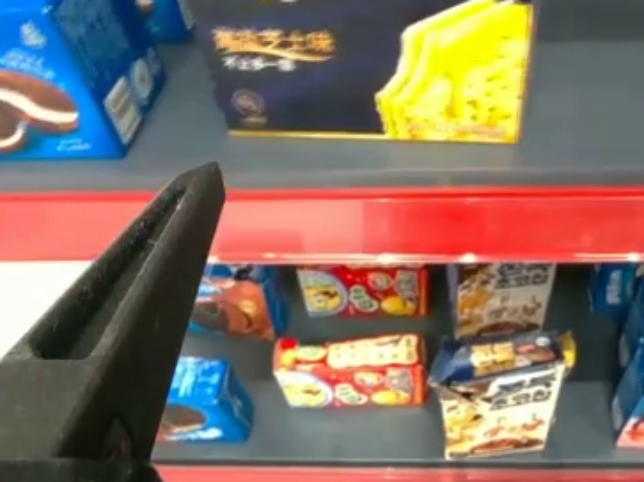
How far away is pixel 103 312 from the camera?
0.305ft

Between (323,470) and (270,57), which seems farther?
(323,470)

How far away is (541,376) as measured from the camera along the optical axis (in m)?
0.443

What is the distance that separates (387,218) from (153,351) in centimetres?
19.0

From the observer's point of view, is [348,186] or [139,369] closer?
[139,369]

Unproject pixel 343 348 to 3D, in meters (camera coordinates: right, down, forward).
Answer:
(0.021, 0.100, 0.549)

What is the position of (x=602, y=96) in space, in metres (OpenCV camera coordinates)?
(0.148, -0.076, 0.290)

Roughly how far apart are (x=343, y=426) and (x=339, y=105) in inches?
15.27

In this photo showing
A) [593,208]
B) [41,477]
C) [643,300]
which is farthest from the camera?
[643,300]

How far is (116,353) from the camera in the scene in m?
0.084

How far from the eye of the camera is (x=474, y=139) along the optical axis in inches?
10.85

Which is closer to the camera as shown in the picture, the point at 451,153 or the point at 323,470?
the point at 451,153

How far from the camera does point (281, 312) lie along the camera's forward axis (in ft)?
2.137

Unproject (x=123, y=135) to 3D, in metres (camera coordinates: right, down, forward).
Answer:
(-0.099, -0.053, 0.308)

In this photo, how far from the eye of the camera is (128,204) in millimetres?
301

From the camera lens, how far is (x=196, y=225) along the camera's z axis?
114 millimetres

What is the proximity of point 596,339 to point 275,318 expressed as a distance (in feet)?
1.126

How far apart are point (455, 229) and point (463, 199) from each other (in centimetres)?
1.6

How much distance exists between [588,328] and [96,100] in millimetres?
524

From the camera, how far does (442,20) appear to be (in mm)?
232

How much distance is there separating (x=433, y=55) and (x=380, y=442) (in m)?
0.418

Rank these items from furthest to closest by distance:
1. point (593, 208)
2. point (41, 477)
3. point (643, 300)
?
1. point (643, 300)
2. point (593, 208)
3. point (41, 477)

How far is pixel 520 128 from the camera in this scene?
281 millimetres
